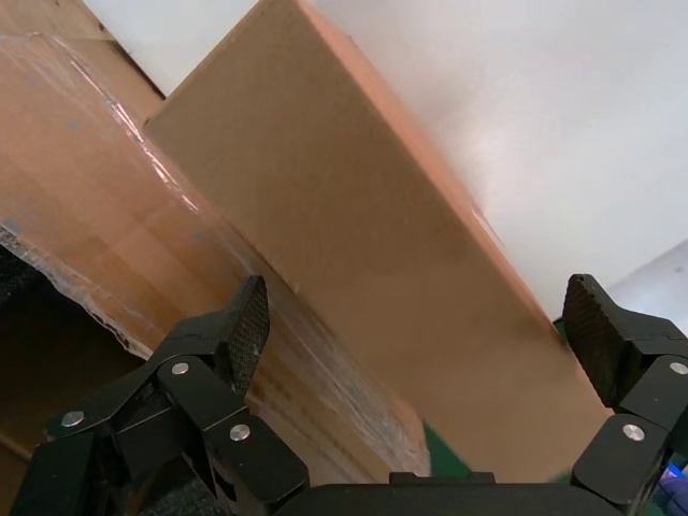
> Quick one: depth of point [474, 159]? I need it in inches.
14.9
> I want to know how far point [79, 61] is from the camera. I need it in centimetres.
29.4
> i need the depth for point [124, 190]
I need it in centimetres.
25.4
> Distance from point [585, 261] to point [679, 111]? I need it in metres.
0.146
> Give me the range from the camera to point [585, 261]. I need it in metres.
0.422
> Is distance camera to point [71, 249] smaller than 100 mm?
nope
